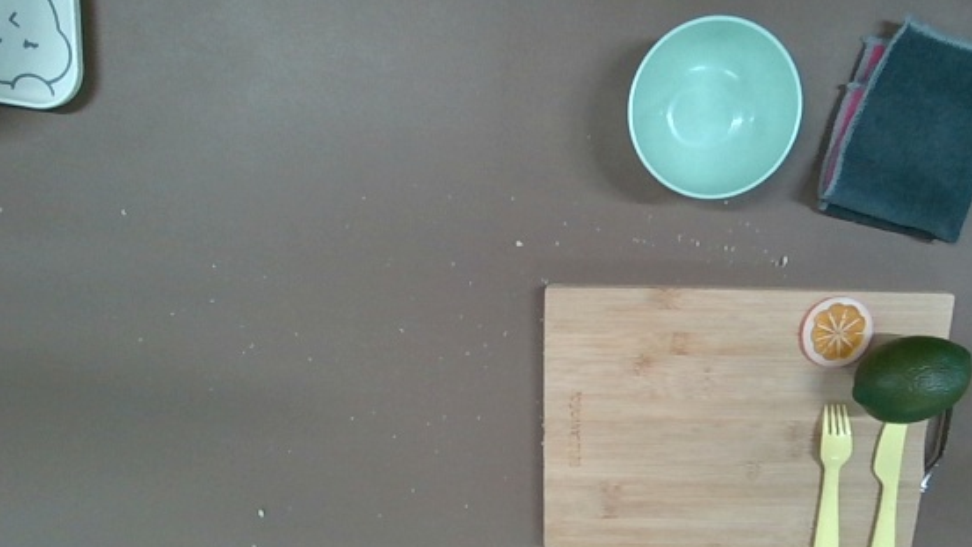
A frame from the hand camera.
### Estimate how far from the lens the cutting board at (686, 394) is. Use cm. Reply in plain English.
Looking through the camera, the cutting board at (686, 394) is about 56.5 cm away.

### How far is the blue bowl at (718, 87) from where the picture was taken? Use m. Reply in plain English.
The blue bowl at (718, 87) has a depth from the camera of 0.497 m.

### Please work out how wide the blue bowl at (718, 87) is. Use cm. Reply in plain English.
For the blue bowl at (718, 87), the width is 11.9 cm.

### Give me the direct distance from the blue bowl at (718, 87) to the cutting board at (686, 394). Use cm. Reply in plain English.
The vector from the blue bowl at (718, 87) to the cutting board at (686, 394) has a length of 23.9 cm.

